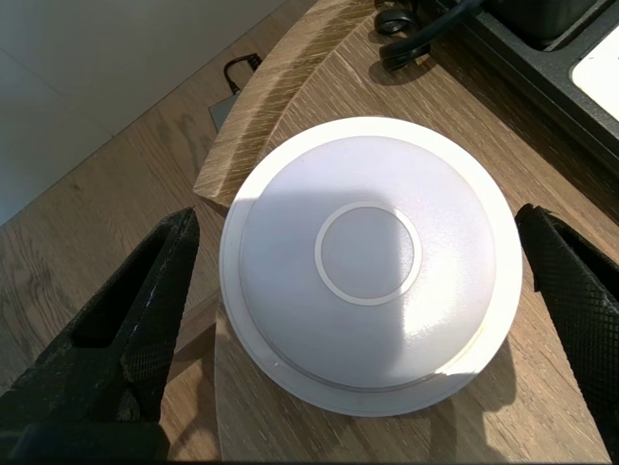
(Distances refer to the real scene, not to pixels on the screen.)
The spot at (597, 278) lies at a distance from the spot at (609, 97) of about 7.7 cm.
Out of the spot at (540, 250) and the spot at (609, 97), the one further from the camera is the spot at (609, 97).
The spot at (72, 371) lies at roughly 6.7 cm from the camera.
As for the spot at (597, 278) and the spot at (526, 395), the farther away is the spot at (526, 395).
